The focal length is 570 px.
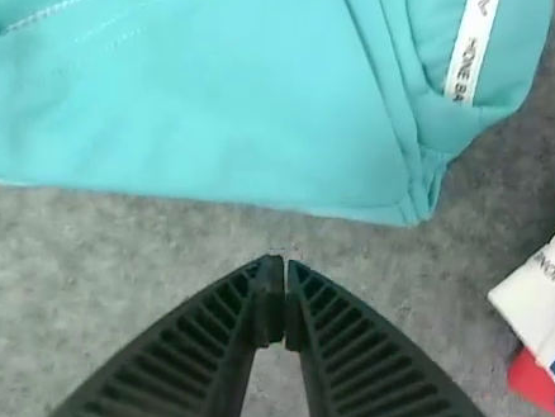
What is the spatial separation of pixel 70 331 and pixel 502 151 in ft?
0.570

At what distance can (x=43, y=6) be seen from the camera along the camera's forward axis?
0.575 feet

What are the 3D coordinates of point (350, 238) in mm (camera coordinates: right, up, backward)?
(28, -12, -216)

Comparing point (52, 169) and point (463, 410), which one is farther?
point (52, 169)

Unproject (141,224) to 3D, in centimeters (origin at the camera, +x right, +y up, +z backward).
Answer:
(-4.8, -0.6, -20.9)

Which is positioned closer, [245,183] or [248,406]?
[245,183]

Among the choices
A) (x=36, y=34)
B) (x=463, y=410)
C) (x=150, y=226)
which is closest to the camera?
(x=463, y=410)

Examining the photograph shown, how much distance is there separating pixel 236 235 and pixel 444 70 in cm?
9.4

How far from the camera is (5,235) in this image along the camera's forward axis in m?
0.207

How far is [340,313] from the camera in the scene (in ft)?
0.367

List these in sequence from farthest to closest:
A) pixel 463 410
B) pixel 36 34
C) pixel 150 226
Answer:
pixel 150 226 > pixel 36 34 > pixel 463 410

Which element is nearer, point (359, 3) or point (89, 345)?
point (359, 3)

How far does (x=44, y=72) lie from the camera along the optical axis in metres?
0.174

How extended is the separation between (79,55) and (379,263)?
127 mm

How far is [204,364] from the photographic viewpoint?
0.330ft

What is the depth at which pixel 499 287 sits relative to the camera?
197 mm

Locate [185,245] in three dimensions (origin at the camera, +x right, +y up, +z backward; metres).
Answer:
(-0.033, -0.013, -0.212)

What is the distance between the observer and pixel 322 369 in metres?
0.097

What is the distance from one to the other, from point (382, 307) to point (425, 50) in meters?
0.100

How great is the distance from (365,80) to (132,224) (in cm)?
9.7

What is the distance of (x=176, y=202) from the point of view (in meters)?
0.209

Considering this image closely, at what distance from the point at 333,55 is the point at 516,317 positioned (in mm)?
108

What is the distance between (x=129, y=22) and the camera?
0.174 m
